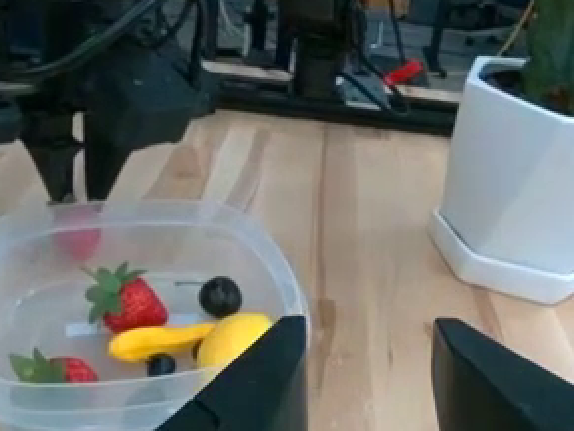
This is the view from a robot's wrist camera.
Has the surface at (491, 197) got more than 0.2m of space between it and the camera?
yes

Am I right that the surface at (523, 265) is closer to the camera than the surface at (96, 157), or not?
no

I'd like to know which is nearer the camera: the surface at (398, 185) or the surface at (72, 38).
the surface at (72, 38)

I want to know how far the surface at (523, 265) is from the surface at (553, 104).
0.110m

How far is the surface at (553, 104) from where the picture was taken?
0.419m

